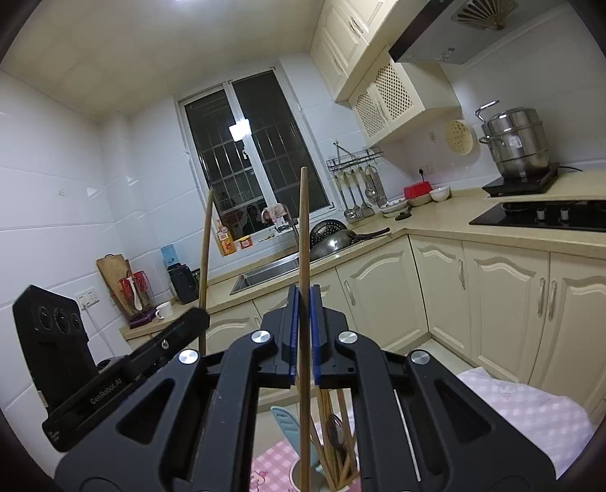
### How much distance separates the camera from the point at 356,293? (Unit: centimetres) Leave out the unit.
114.4

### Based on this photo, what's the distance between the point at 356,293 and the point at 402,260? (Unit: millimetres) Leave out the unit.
308

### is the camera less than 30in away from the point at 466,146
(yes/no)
No.

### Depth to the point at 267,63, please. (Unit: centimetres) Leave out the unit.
160.9

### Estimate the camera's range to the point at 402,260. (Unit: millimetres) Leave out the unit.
1173

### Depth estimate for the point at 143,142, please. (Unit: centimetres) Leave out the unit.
142.4

